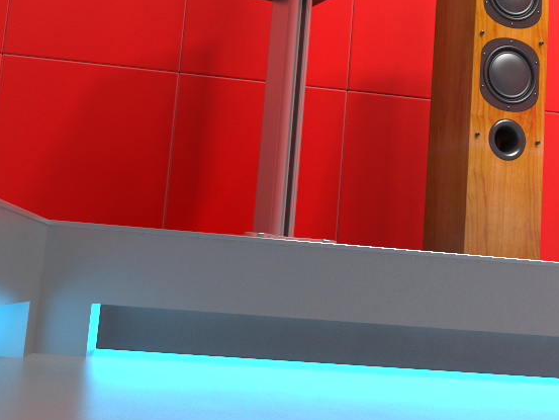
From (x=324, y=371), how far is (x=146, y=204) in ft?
3.17

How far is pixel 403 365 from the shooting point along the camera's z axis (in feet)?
6.63

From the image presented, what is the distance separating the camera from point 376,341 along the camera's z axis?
2018 millimetres

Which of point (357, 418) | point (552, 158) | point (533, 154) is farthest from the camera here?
point (552, 158)

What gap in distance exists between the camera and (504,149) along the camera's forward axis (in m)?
2.19

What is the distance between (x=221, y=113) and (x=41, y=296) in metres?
1.01

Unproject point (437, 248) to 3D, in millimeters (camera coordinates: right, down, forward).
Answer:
(390, 95, 2216)

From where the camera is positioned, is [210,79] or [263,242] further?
[210,79]

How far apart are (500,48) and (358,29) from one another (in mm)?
639

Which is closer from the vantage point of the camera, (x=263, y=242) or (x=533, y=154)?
(x=263, y=242)

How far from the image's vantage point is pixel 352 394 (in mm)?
1448

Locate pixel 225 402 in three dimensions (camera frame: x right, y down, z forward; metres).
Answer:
(-0.07, 0.26, 1.25)

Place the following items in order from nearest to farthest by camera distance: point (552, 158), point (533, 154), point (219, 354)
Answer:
point (219, 354) → point (533, 154) → point (552, 158)

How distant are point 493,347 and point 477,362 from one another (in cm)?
5

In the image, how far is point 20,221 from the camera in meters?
1.47

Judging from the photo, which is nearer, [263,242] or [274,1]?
[263,242]

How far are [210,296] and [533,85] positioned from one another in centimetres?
96

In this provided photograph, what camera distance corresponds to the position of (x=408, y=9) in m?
2.70

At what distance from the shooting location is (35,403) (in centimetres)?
112

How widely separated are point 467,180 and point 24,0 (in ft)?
4.52

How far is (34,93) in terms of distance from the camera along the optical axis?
256cm

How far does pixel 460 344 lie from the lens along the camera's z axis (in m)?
2.04

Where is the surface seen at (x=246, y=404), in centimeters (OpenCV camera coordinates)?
(-4, 26, 124)
